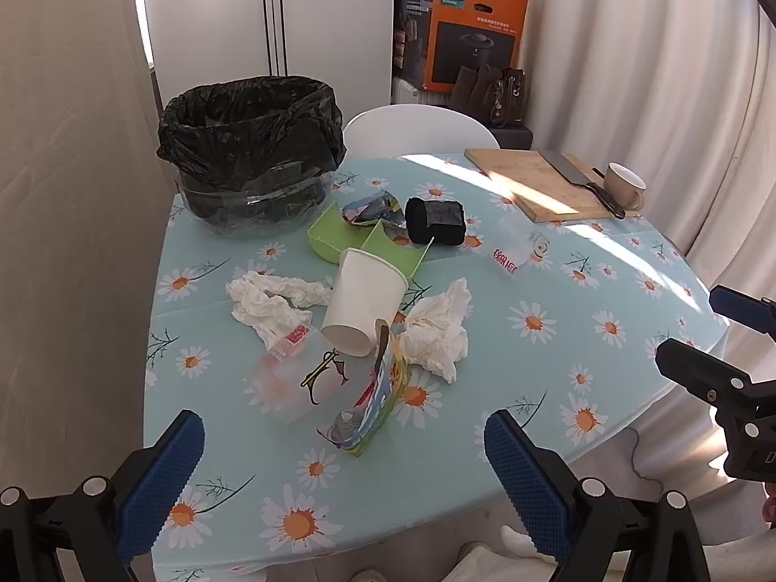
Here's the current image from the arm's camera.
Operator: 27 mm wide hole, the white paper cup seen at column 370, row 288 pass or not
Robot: no
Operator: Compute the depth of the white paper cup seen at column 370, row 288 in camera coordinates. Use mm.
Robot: 343 mm
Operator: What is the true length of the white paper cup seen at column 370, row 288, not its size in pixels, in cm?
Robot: 10.2 cm
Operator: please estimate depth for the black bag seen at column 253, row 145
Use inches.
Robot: 13.5 in
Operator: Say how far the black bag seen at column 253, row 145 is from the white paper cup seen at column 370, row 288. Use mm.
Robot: 203 mm
